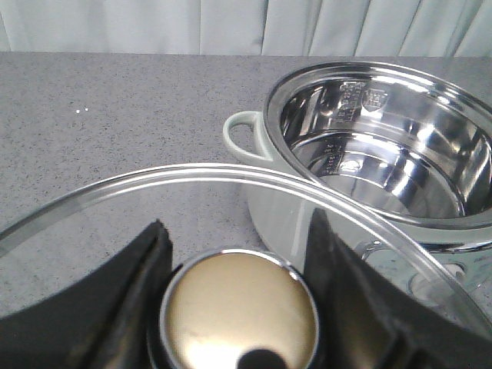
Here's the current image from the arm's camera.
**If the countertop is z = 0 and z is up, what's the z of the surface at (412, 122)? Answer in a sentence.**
It's 9.1 cm up.

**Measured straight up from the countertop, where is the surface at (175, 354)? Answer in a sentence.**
It's 23.5 cm up.

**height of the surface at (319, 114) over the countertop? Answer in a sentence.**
Its height is 8.8 cm.

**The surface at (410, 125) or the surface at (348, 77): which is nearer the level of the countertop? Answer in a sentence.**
The surface at (410, 125) is lower.

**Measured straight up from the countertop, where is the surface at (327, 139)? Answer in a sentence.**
It's 5.5 cm up.

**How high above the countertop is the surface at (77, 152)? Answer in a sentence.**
Its height is 0.0 cm.

